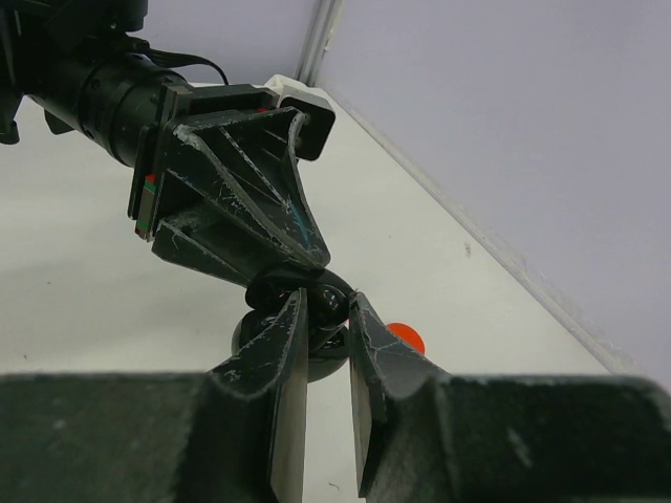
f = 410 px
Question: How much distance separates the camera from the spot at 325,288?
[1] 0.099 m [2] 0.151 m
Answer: 2

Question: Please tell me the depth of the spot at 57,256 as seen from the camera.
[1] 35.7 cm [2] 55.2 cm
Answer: 1

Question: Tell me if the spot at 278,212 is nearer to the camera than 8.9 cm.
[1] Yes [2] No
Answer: 2

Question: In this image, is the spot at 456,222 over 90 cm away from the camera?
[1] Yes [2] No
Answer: 2

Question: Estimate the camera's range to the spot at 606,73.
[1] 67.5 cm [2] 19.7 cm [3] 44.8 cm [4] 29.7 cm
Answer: 3

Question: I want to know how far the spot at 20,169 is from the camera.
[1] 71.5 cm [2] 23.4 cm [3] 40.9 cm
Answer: 3

